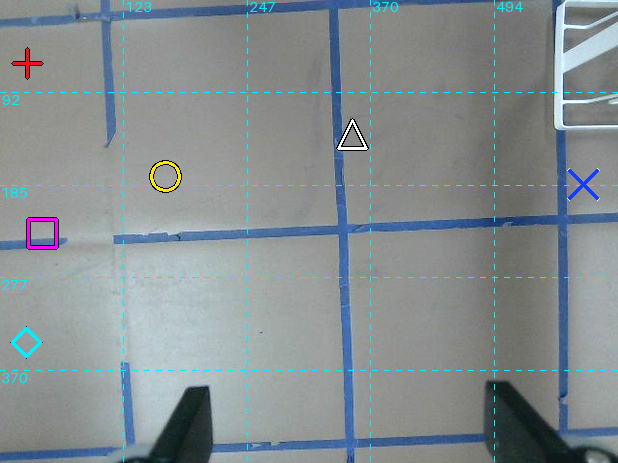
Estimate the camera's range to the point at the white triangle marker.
48.2cm.

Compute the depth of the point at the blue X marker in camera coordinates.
48.3cm.

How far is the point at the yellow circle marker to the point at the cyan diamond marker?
24.3cm.

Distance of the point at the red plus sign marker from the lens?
48.0cm.

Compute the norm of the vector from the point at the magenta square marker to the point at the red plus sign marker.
18.4cm.

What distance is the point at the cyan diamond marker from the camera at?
49.8cm.

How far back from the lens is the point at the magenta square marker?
49.1cm.

